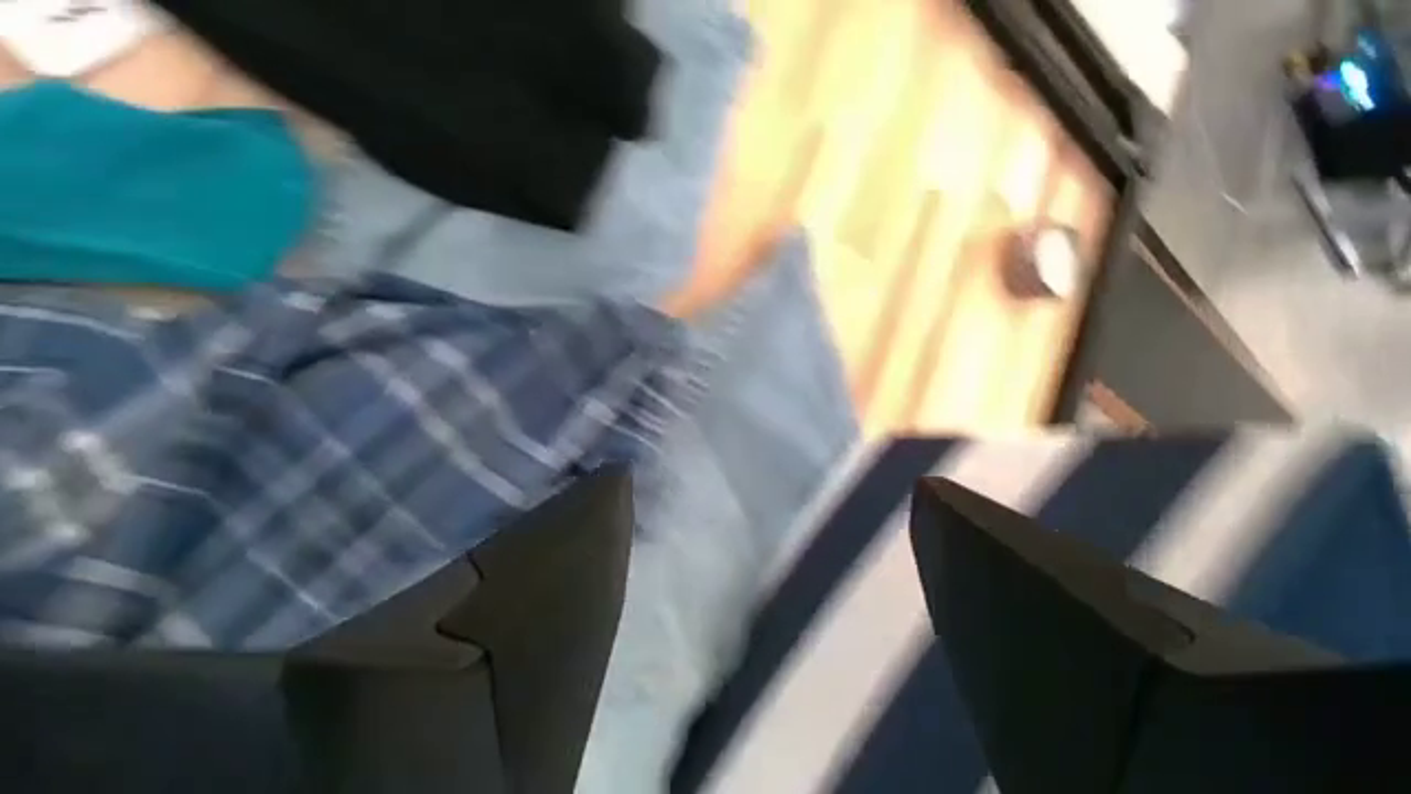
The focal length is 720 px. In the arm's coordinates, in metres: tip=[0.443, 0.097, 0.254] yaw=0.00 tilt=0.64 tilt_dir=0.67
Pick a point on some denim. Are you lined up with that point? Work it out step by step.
Denim: at (512, 263)
Where the gripper would land if it went straight down: (499, 461)
Gap right in the picture ≈ 0.027 m
Gap up in the picture ≈ 0.086 m
Picture right, in the arm's axes = (cos(yaw), sin(yaw)) = (cos(0.00), sin(0.00)) = (1.000, 0.000)
Picture up, in the arm's axes = (-sin(yaw), cos(yaw)) = (0.000, 1.000)
Move = gap right · picture right + gap up · picture up = 0.027 · (1.000, 0.000) + 0.086 · (0.000, 1.000) = (0.027, 0.086) m
Goal = tip + move = (0.443, 0.097) + (0.027, 0.086) = (0.470, 0.183) m
Length of the move = √(0.027² + 0.086²) = 0.090 m
Lined up (within 0.02 m)? 0.090 ≥ 0.02, so no
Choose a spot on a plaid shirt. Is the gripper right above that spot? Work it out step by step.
Plaid shirt: at (272, 448)
Where the gripper would land if it went straight down: (499, 461)
Gap right in the picture ≈ -0.067 m
Gap up in the picture ≈ 0.005 m
Picture right, in the arm's axes = (cos(yaw), sin(yaw)) = (cos(0.00), sin(0.00)) = (1.000, 0.000)
Picture up, in the arm's axes = (-sin(yaw), cos(yaw)) = (0.000, 1.000)
Move = gap right · picture right + gap up · picture up = -0.067 · (1.000, 0.000) + 0.005 · (0.000, 1.000) = (-0.067, 0.005) m
Goal = tip + move = (0.443, 0.097) + (-0.067, 0.005) = (0.376, 0.102) m
Length of the move = √((-0.067)² + 0.005²) = 0.067 m
Lined up (within 0.02 m)? 0.067 ≥ 0.02, so no
